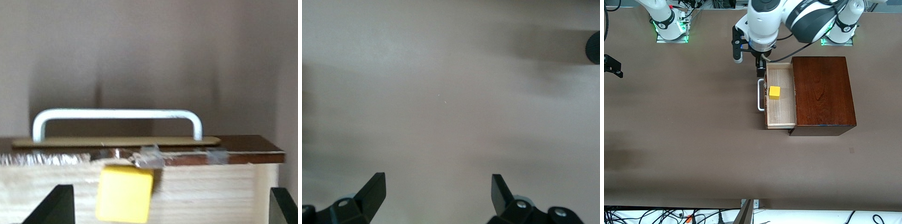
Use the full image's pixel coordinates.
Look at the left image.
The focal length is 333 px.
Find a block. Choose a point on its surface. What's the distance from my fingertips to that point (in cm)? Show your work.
Where the fingertips would meet: at (172, 194), depth: about 16.4 cm
Block: at (124, 194), depth: about 32.0 cm
Forward = object depth - fingertip depth = 32.0 - 16.4 = 15.6 cm
Right of the fingertips: about -5.7 cm
Down from the fingertips: about 5.9 cm
Total distance = sqrt(forward^2 + right^2 + down^2) = sqrt(15.6^2 + (-5.7)^2 + 5.9^2) = 17.6 cm
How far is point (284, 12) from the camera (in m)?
0.501
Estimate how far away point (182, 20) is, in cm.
48.2
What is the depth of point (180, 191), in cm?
37.8
